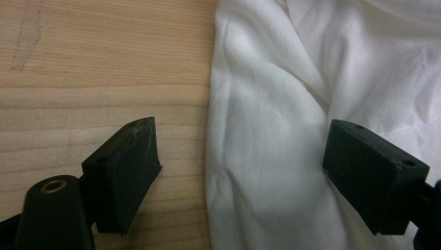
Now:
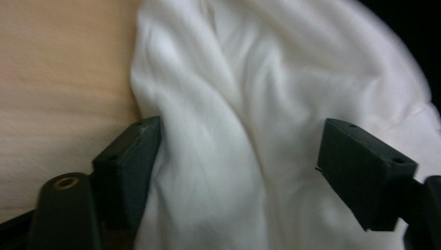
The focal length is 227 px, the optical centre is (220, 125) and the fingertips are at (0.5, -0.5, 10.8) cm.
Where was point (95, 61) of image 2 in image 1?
[187, 63]
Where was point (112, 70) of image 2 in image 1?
[202, 68]
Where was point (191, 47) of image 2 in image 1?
[266, 35]
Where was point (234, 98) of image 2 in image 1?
[312, 80]
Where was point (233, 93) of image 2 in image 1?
[311, 75]
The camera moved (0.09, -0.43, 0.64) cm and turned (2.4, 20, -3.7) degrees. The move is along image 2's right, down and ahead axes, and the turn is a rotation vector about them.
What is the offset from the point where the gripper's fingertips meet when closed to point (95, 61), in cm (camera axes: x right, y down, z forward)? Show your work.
Match in image 1: (187, 63)
Lens distortion: small
Corrected for the turn = (187, 63) rotated by (-2.4, -20, 3.7) degrees = (103, 62)
Parallax in x = 103 − 95 = 8 px, too small to triangulate
Depth ≈ 11.3 cm
Right of the camera = (x − centre x) × depth ÷ focal length = (95 − 220) × 11.3 ÷ 227 = -6.2 cm
Down from the camera = (y − centre y) × depth ÷ focal length = (61 − 125) × 11.3 ÷ 227 = -3.2 cm
From the fingertips = (right, down, depth) − fingertips = (-6.2, -3.2, 11.3) − (0.5, -0.5, 10.8) = (-6.7, -2.7, 0.5) cm
Would the fingertips close on that exact spot? no
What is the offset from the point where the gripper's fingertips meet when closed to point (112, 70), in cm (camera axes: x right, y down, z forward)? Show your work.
Match in image 1: (202, 68)
Lens distortion: small
Corrected for the turn = (202, 68) rotated by (-2.4, -20, 3.7) degrees = (121, 70)
Parallax in x = 121 − 112 = 9 px, too small to triangulate
Depth ≈ 11.6 cm
Right of the camera = (x − centre x) × depth ÷ focal length = (112 − 220) × 11.6 ÷ 227 = -5.5 cm
Down from the camera = (y − centre y) × depth ÷ focal length = (70 − 125) × 11.6 ÷ 227 = -2.8 cm
From the fingertips = (right, down, depth) − fingertips = (-5.5, -2.8, 11.6) − (0.5, -0.5, 10.8) = (-6.0, -2.3, 0.8) cm
Would the fingertips close on that exact spot? no
